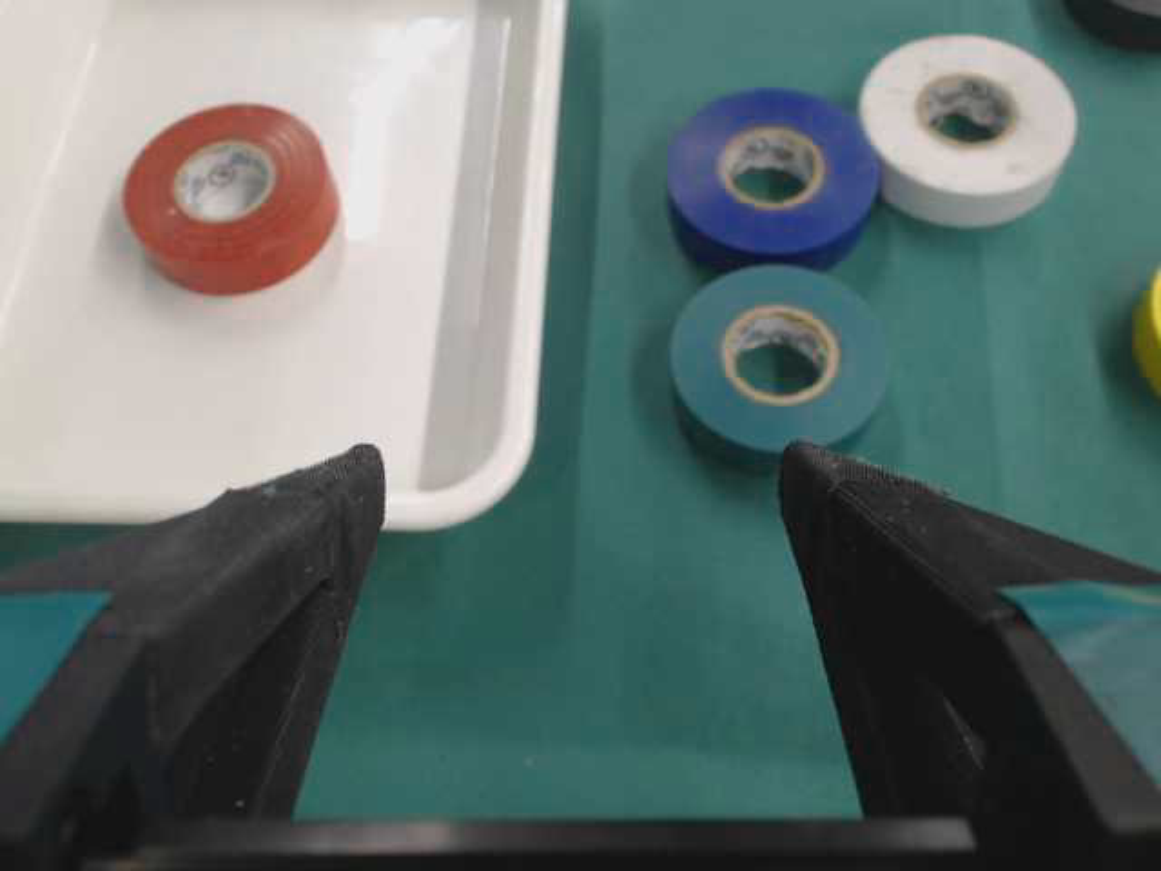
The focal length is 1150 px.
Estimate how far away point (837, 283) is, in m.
0.390
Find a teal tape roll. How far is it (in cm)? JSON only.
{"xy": [759, 307], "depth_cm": 38.8}
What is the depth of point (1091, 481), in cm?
37.2
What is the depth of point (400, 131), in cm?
45.5
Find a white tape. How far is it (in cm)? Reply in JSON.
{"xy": [969, 122], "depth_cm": 44.1}
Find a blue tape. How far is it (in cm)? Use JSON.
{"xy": [728, 231], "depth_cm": 40.2}
